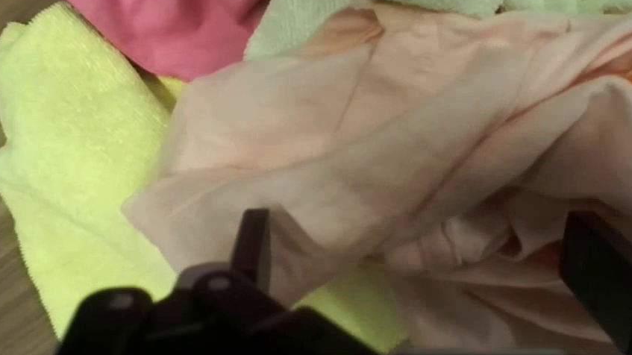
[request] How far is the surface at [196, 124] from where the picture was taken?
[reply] Roughly 0.199 m from the viewpoint.
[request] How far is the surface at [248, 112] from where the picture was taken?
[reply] Roughly 0.192 m from the viewpoint.
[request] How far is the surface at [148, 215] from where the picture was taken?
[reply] Roughly 0.186 m from the viewpoint.
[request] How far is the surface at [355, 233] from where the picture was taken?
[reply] Roughly 0.163 m from the viewpoint.
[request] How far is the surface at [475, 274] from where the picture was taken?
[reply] Roughly 0.183 m from the viewpoint.
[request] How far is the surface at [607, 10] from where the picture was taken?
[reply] Roughly 0.205 m from the viewpoint.
